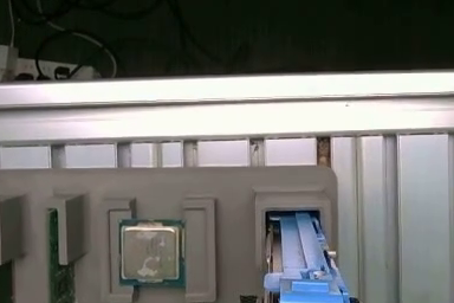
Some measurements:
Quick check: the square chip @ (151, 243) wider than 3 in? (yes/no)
no
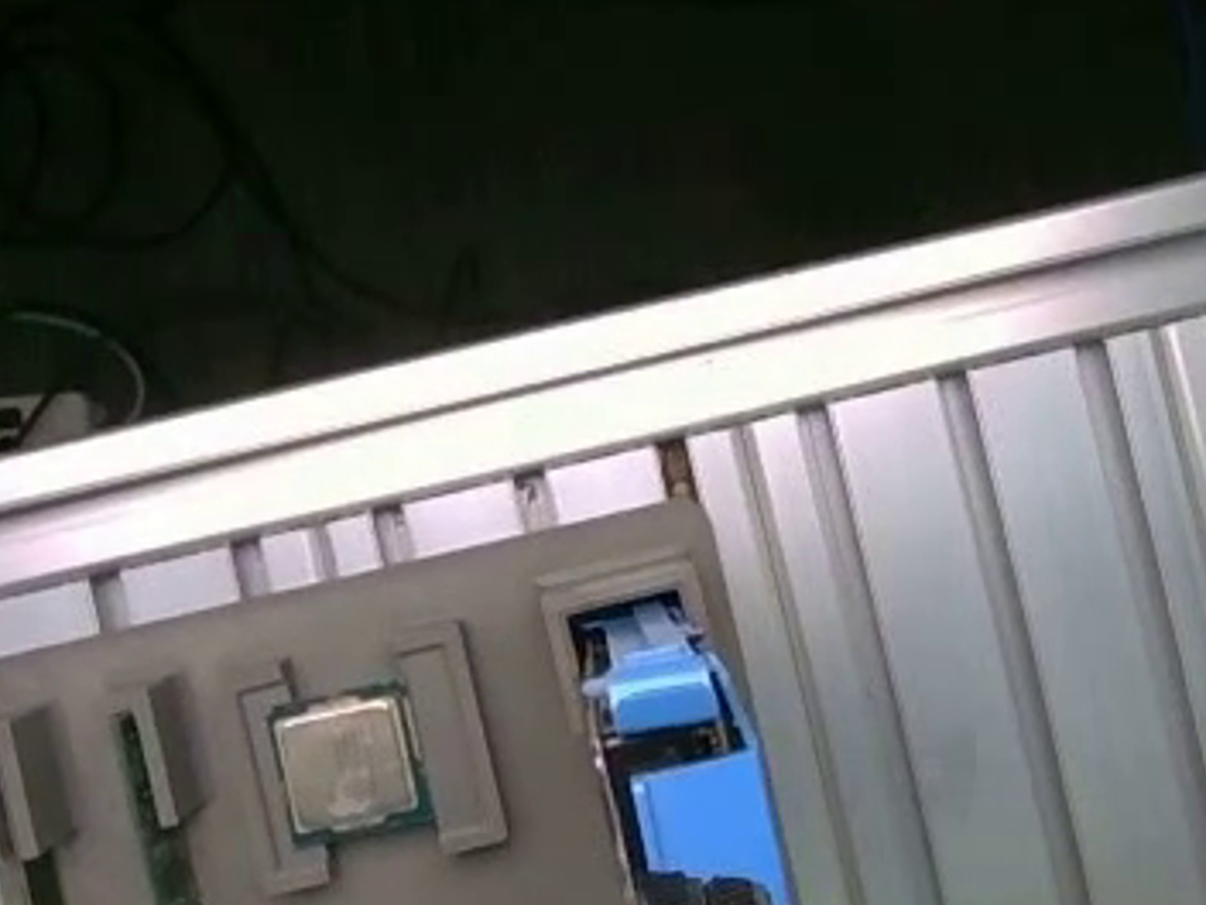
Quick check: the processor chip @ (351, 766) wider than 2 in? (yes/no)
no
